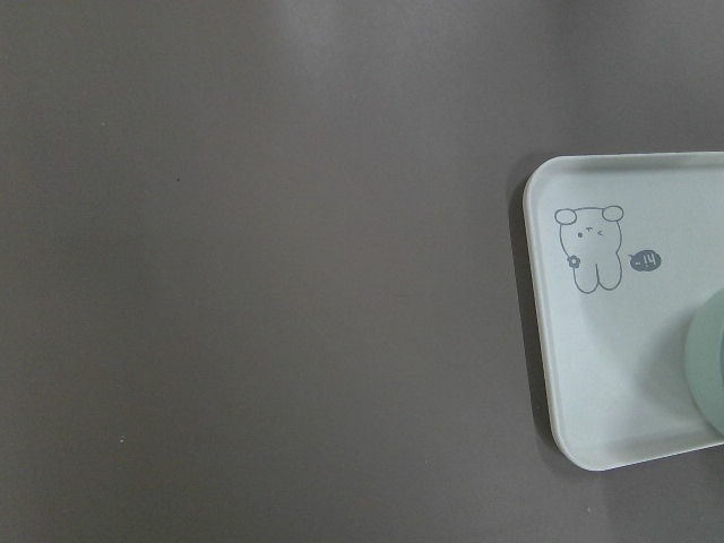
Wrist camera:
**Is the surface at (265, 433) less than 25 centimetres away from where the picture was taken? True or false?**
false

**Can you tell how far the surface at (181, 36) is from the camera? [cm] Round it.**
roughly 33 centimetres

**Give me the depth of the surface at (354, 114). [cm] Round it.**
roughly 35 centimetres

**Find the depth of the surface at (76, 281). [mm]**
roughly 298 millimetres

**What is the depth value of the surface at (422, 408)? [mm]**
roughly 343 millimetres

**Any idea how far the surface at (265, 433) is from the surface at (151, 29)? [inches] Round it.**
roughly 10 inches

